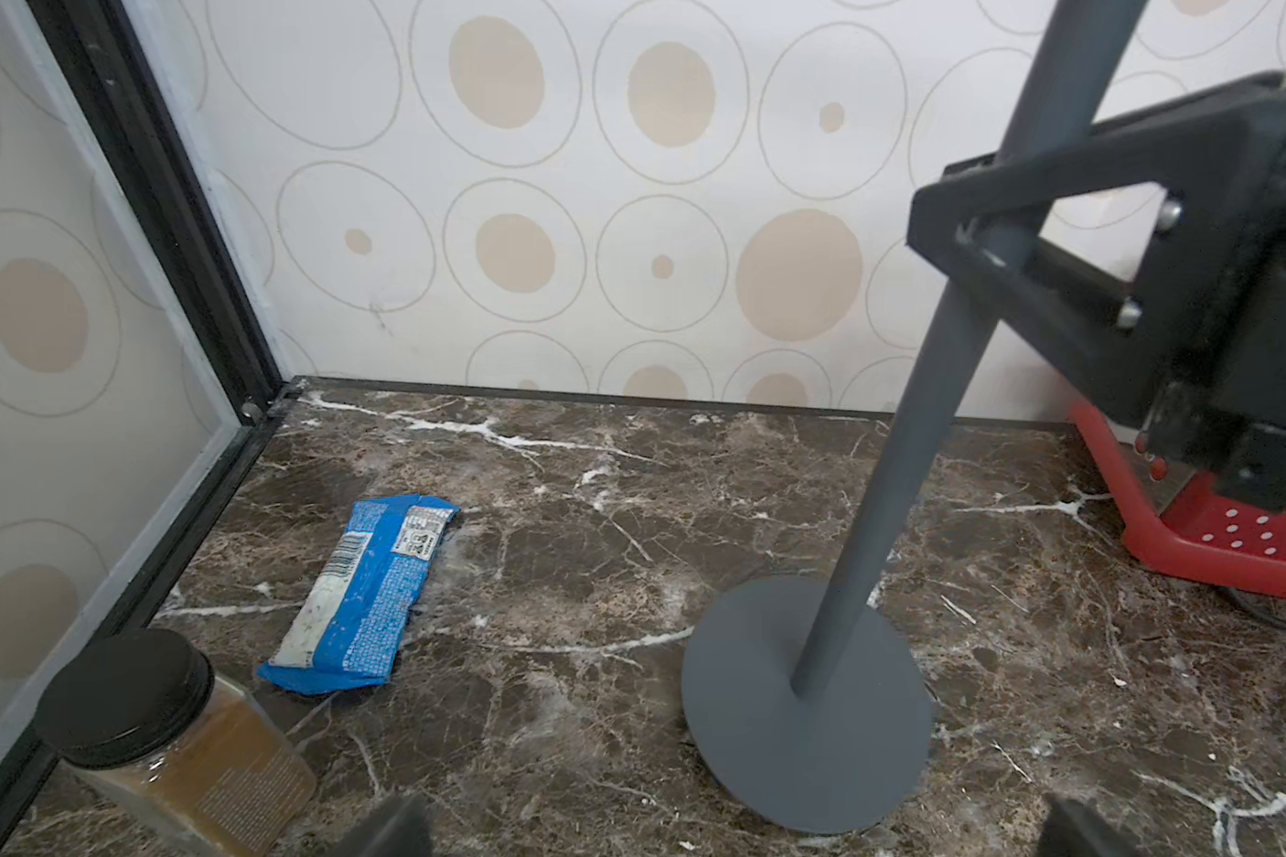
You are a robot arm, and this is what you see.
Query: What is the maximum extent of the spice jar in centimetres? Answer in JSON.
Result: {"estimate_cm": 10.4}
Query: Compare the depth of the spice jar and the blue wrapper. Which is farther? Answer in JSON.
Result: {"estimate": "blue wrapper"}
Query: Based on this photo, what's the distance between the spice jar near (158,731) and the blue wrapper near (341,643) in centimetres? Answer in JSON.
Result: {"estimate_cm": 12.0}
